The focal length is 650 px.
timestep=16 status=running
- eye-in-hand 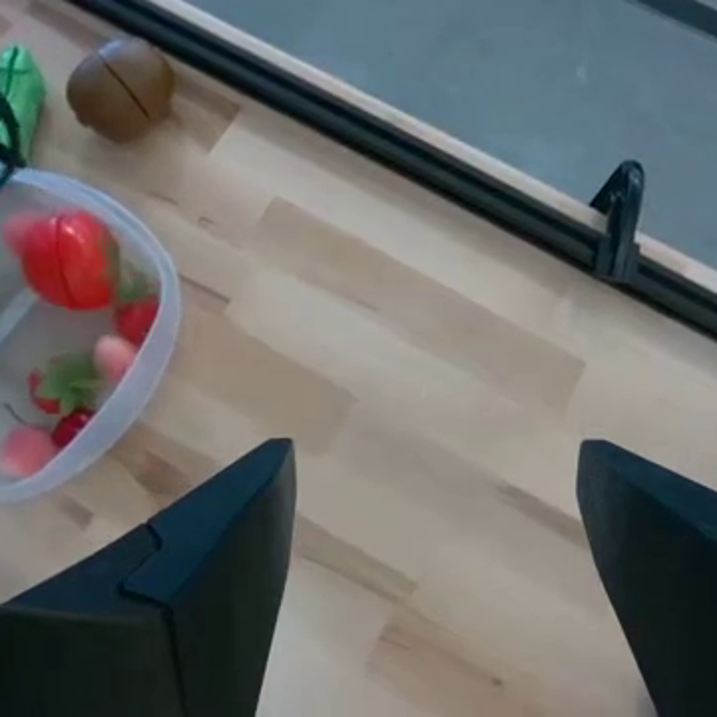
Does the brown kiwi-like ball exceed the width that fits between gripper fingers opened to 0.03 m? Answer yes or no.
Yes.
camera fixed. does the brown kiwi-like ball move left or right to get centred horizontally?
Right.
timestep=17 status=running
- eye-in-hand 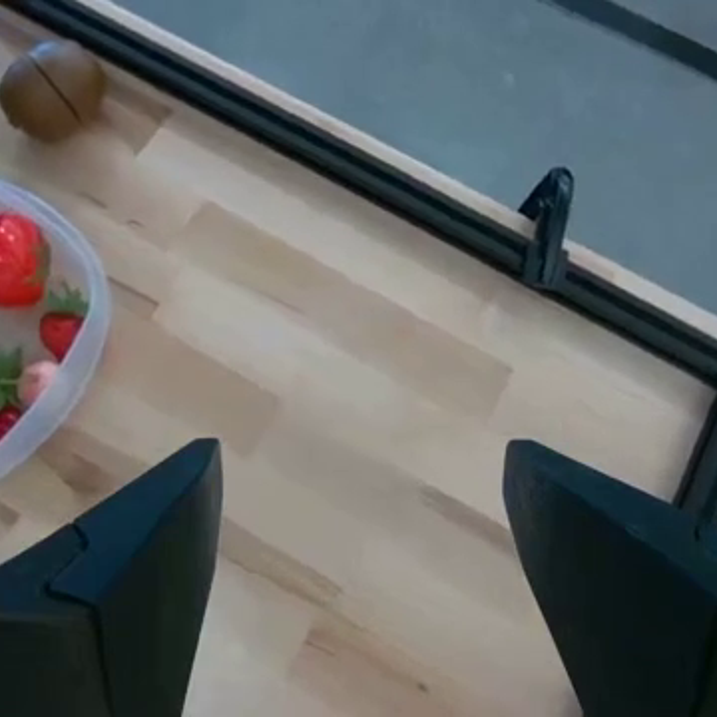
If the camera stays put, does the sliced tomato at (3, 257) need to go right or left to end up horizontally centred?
Right.
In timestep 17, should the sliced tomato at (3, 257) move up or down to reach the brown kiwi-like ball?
Up.
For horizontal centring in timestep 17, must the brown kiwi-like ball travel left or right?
Right.
